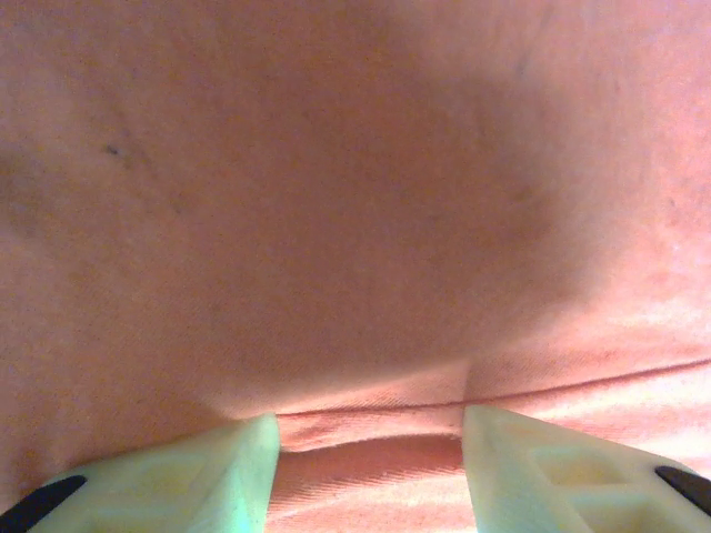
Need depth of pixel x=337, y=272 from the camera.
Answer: 7.8 cm
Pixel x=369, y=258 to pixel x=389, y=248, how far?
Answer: 0.4 cm
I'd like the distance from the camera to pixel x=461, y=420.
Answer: 9.4 cm
